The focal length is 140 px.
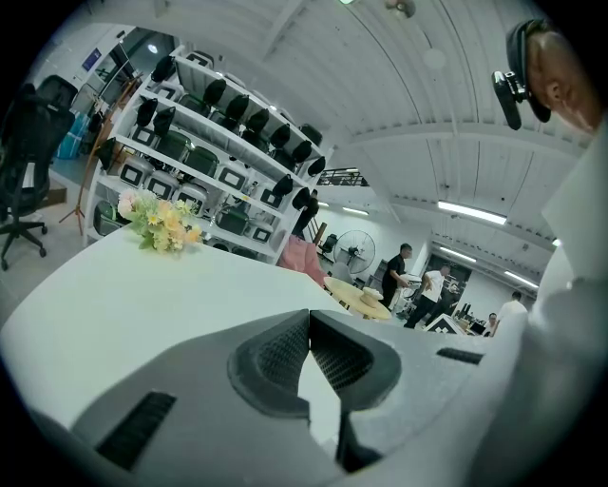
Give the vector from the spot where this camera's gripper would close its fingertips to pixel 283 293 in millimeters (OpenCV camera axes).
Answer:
(-82, 120, 345)

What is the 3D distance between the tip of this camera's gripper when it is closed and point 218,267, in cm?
38.4

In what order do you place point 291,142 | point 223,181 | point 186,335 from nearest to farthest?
1. point 186,335
2. point 223,181
3. point 291,142

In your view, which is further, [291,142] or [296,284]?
[291,142]

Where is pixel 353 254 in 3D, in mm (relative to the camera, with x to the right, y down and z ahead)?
(855, 241, 2479)

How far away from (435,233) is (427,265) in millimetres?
1484

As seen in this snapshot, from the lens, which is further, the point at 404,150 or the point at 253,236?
the point at 404,150

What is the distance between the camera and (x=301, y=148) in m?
1.282

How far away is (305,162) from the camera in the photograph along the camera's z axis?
1.902 meters

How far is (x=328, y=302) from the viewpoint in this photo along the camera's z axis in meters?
0.554

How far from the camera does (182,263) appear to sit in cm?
29.3

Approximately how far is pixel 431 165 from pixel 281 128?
92.49 inches

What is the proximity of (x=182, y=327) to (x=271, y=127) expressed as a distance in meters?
1.735

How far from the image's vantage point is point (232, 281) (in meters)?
0.363

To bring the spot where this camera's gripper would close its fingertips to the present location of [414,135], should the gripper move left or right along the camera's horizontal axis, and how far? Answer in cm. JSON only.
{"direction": "right", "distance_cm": 136.3}

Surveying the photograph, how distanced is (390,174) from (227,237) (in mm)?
3186

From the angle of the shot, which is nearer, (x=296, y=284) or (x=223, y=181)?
(x=296, y=284)

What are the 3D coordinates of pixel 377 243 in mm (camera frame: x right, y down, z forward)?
(2293, 66, 4311)

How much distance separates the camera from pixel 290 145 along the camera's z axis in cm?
139.4

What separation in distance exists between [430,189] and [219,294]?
11.574 ft

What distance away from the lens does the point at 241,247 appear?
1.704 metres

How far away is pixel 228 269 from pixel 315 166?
1.399 metres

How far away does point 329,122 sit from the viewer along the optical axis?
182.6 cm

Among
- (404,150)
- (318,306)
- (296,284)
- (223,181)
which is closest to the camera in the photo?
(318,306)

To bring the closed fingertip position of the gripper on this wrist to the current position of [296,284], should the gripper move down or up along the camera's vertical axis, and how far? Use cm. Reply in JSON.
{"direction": "down", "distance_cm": 13.1}

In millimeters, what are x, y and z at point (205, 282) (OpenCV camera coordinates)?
(-236, 97, 291)

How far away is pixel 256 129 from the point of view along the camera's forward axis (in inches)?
41.00
